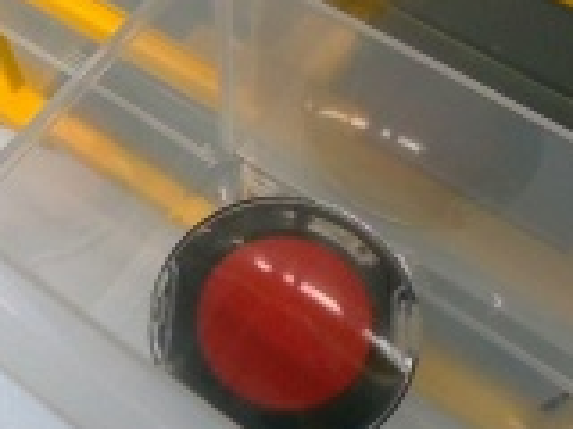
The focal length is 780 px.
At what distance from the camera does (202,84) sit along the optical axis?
0.170 m

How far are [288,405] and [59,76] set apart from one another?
0.183m

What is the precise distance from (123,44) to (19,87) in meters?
0.217

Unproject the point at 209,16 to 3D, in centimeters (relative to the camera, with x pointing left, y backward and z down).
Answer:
(1.6, -15.4, -4.0)

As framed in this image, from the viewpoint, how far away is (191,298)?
0.590 feet

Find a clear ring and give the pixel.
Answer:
[284, 323]

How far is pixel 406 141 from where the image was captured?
15.7cm

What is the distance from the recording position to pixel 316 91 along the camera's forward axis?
0.160 metres

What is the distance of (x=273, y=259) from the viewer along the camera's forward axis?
181 millimetres

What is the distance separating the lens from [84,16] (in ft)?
0.754

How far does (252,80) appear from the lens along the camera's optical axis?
17.0 cm

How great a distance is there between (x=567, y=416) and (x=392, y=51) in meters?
0.166

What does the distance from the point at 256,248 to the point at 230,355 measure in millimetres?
25

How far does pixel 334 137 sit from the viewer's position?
0.172m

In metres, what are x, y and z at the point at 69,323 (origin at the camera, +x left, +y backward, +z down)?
(0.030, -0.107, 0.015)
